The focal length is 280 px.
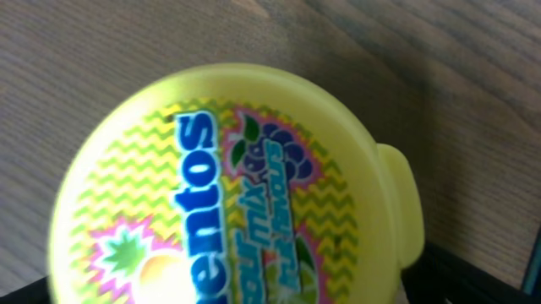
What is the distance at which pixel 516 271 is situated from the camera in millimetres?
127

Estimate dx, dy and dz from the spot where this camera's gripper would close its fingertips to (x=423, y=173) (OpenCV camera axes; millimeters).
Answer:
(74, -23, 37)

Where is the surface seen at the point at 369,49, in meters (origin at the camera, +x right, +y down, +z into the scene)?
(0.051, -0.053, 0.142)

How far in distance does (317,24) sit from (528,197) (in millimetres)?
135

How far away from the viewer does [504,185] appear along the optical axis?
0.133 meters

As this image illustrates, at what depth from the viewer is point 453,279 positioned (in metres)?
0.066

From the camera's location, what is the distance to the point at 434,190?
131 millimetres

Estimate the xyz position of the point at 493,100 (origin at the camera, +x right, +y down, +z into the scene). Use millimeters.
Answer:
(113, -27, 139)

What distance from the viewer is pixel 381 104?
0.451ft

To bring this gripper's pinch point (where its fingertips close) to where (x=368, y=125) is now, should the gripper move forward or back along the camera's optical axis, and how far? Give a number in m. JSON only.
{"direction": "forward", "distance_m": 0.040}

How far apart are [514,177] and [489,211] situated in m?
0.022

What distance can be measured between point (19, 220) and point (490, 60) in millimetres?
244

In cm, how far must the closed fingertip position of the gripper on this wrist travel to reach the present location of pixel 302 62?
9.2

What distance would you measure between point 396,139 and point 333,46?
5.8 cm

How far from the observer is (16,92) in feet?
0.437

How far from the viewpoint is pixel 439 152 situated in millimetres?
134

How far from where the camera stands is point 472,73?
5.55 inches

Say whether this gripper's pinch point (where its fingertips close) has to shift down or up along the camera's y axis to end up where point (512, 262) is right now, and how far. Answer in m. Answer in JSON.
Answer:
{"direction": "down", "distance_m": 0.018}

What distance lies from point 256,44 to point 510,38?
0.135 m

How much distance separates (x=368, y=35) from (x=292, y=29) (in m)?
0.040

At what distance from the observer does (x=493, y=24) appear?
146mm

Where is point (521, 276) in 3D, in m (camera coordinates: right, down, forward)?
(0.116, 0.058, 0.126)
